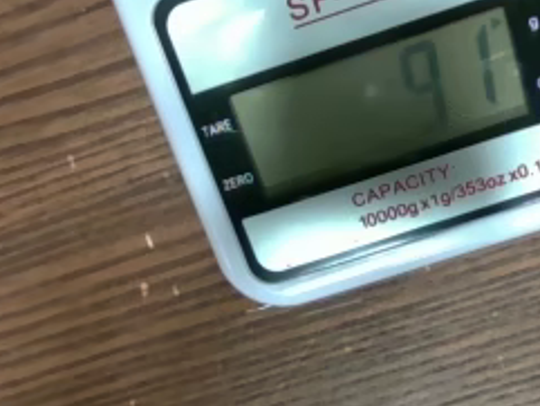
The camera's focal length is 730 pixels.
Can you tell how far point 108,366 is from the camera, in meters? 0.167 meters.
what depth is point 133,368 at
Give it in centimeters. 16.6 centimeters.
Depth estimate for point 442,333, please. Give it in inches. 6.1 inches.
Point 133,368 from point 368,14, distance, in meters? 0.093 meters.
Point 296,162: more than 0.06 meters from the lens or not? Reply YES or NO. YES.
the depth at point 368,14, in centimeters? 12.9 centimeters.
